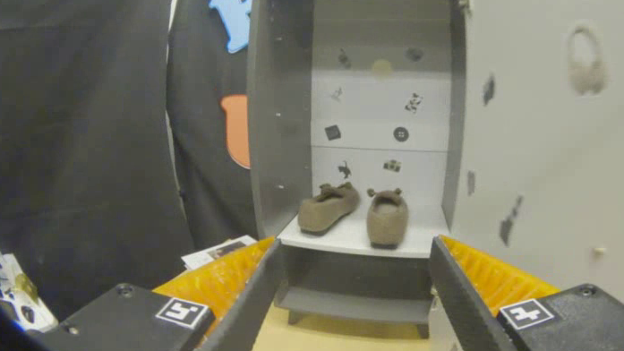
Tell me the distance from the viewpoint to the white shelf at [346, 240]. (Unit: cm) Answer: 56.0 centimeters.
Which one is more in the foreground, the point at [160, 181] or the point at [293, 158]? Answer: The point at [293, 158].
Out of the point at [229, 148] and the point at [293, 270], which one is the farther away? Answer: The point at [229, 148].
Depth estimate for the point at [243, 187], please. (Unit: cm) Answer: 106.6 centimeters.
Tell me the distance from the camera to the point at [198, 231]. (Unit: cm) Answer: 121.9 centimeters.
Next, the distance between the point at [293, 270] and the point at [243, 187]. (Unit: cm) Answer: 46.8 centimeters.
